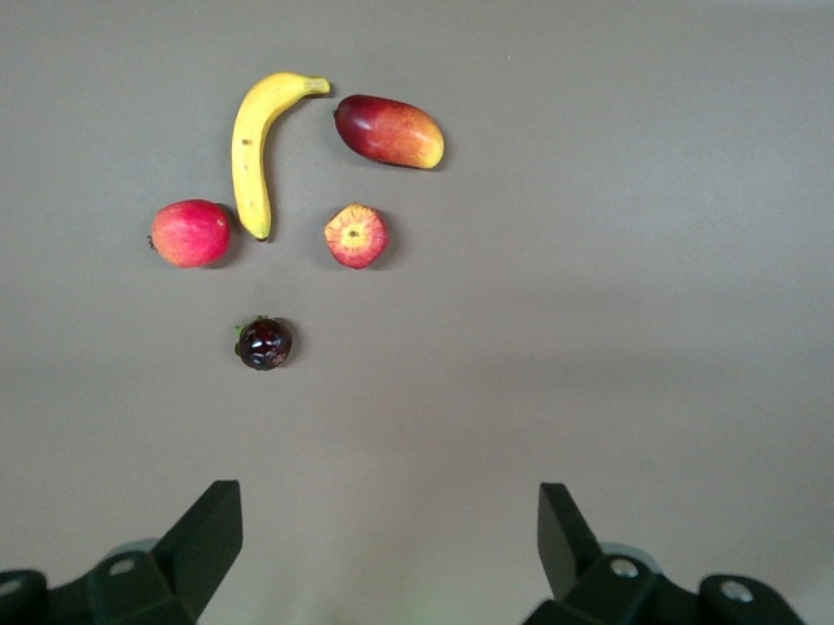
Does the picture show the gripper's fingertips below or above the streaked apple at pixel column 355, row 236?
Below.
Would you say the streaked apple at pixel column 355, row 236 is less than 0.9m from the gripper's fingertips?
Yes.
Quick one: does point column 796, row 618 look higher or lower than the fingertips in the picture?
Lower.
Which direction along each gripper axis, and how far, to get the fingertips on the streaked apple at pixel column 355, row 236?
0.060m to the left, 0.116m up, 0.383m forward.
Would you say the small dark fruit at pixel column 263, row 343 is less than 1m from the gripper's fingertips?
Yes.
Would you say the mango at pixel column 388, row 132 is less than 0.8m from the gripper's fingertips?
Yes.
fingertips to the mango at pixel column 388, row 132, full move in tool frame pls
0.024m to the left, 0.224m up, 0.382m forward.
